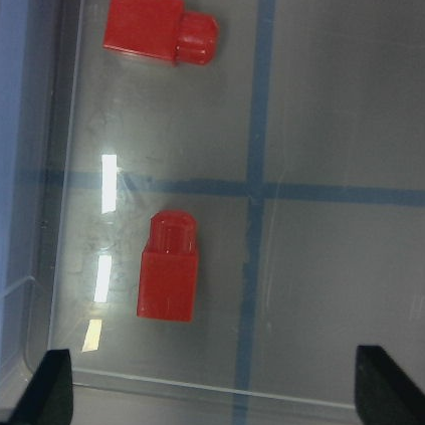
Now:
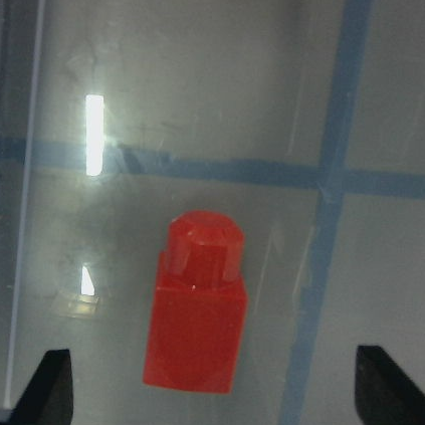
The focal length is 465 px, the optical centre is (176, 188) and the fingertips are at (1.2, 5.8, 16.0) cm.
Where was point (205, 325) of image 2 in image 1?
[173, 276]
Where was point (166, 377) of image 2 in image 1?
[151, 310]
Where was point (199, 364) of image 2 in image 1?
[171, 301]
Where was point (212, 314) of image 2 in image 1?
[177, 269]
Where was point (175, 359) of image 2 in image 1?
[156, 298]
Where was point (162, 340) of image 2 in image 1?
[147, 286]
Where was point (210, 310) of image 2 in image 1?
[176, 267]
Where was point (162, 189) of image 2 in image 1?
[148, 199]
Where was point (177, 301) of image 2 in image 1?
[156, 261]
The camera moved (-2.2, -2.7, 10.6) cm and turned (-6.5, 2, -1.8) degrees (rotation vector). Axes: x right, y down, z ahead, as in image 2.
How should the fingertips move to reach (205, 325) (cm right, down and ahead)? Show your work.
Same point in image 1: (173, 276)
Lens distortion: small
Corrected for the turn = (173, 276) rotated by (6.5, -2, 1.8) degrees = (155, 222)
Disparity in y = 222 - 325 = -103 px
Pixels from centre = 222 - 188 = 34 px
Depth = (focal length · move down - pixels from centre · move ahead) / disparity = (465 · (-2.7) - 34 · 10.6) / (-103) = (-1255.5 - 360.4) / (-103) = -1615.9 / (-103) = 15.7 cm
Right of the camera = (x - centre x) · depth / focal length = (205 - 176) · 15.7 / 465 = 1.0 cm
Down from the camera = (y - centre y) · depth / focal length = (325 - 188) · 15.7 / 465 = 4.6 cm
From the fingertips = (right, down, depth) - fingertips = (1.0, 4.6, 15.7) - (1.2, 5.8, 16.0) = (-0.2, -1.2, -0.3) cm
Would the fingertips close on that exact spot? maybe
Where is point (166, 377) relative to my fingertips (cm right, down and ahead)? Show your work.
Same point in image 1: (151, 310)
Lens distortion: small
Corrected for the turn = (151, 310) rotated by (6.5, -2, 1.8) degrees = (132, 254)
Disparity in y = 254 - 377 = -123 px
Pixels from centre = 254 - 188 = 66 px
Depth = (focal length · move down - pixels from centre · move ahead) / disparity = (465 · (-2.7) - 66 · 10.6) / (-123) = (-1255.5 - 699.6) / (-123) = -1955.1 / (-123) = 15.9 cm
Right of the camera = (x - centre x) · depth / focal length = (166 - 176) · 15.9 / 465 = -0.3 cm
Down from the camera = (y - centre y) · depth / focal length = (377 - 188) · 15.9 / 465 = 6.5 cm
From the fingertips = (right, down, depth) - fingertips = (-0.3, 6.5, 15.9) - (1.2, 5.8, 16.0) = (-1.5, 0.7, -0.1) cm
Would the fingertips close on that exact spot? yes
